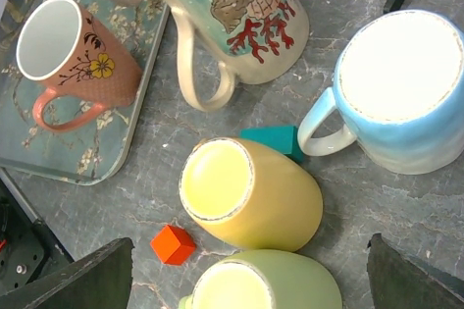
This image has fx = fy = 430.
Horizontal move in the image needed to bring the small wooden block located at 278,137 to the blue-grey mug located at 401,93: right.
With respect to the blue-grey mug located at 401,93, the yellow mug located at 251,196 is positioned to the left in the frame.
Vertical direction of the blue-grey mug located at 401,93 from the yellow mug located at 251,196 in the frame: up
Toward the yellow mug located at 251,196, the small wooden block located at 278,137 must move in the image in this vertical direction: down.
